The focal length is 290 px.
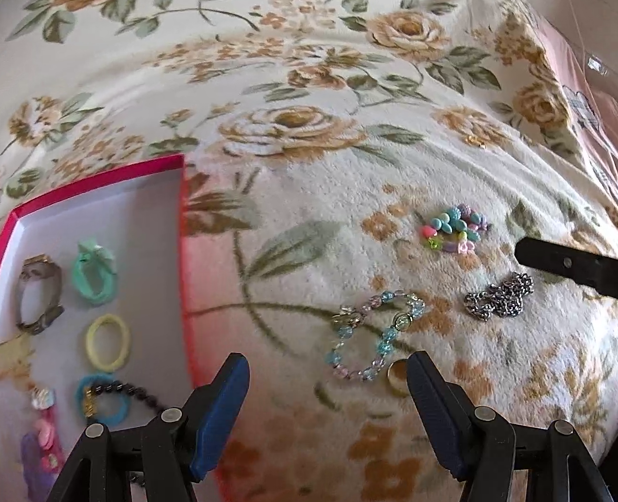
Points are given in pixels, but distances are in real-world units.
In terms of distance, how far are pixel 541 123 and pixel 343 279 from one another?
57.5 cm

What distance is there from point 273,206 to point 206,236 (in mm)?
57

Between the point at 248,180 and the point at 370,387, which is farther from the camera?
the point at 248,180

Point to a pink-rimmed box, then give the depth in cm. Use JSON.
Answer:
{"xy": [88, 181], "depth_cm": 20.8}

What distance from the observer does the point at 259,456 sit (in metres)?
0.120

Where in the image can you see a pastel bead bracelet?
[456, 230]

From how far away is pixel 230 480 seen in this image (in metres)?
0.112

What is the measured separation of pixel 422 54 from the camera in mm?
460

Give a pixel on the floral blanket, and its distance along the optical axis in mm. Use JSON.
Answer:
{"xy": [324, 101], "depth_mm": 332}

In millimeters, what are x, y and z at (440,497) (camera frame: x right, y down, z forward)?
(67, 127, 99)

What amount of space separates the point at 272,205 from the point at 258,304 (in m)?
0.085

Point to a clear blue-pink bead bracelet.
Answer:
[373,337]

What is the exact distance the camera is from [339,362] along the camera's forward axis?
15.5 centimetres

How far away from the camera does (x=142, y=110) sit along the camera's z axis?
1.018 ft

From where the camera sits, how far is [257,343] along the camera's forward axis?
0.528 ft

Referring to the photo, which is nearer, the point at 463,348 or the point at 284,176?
the point at 463,348

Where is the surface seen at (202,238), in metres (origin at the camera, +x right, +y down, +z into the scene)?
(-0.080, -0.011, 0.209)

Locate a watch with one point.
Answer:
(38,294)

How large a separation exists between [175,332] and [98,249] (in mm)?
90

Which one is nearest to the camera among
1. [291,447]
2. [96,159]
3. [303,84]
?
[291,447]

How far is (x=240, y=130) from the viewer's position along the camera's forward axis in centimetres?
28.0

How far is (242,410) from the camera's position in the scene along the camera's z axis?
0.136m

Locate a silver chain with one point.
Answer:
(498, 297)
